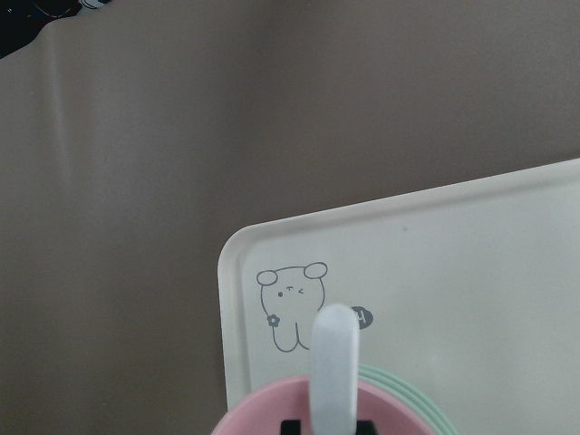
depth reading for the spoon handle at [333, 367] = 15.4 centimeters.
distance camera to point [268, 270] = 33.0 centimeters.
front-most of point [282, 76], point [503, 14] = Point [503, 14].
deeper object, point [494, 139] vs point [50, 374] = Point [50, 374].
